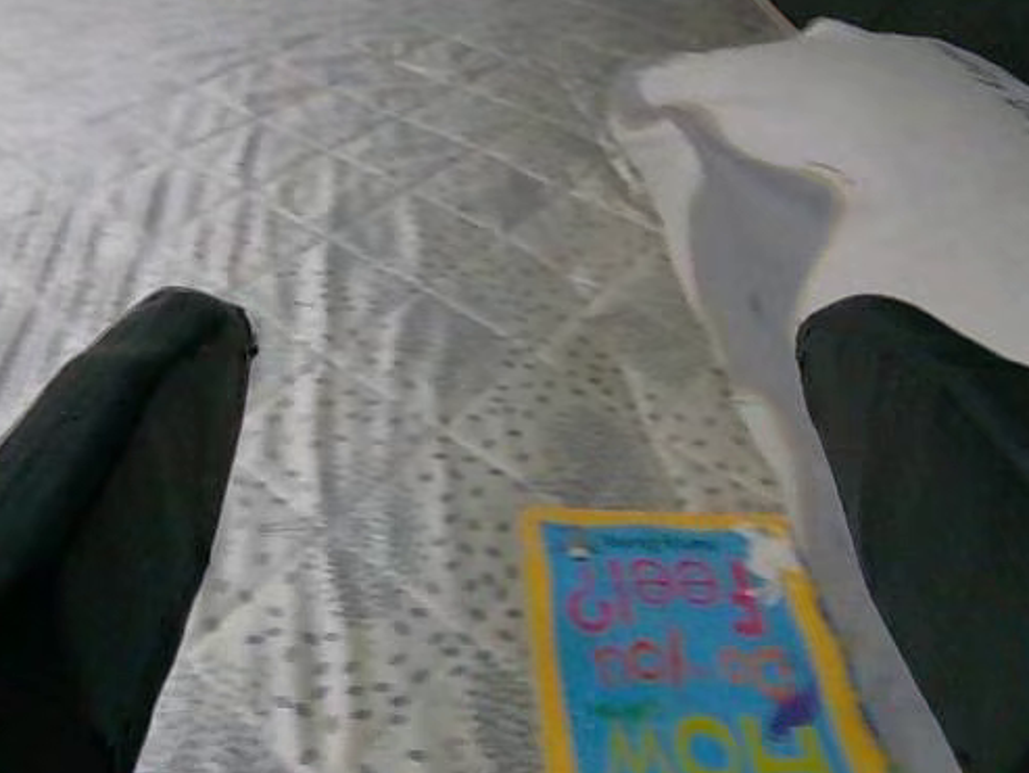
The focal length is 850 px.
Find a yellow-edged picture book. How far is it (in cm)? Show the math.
Position in the image: (691, 654)
Edge pixels: (533, 643), (835, 643)
Apparent size = 835 - 533 = 302 px
True size: about 16.2 cm
Distance = focal length * true size / apparent size = 850 * 16.2 / 302 = 45.6 cm
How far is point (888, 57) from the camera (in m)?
0.633
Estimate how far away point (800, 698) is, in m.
0.428
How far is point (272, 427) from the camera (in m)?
0.539
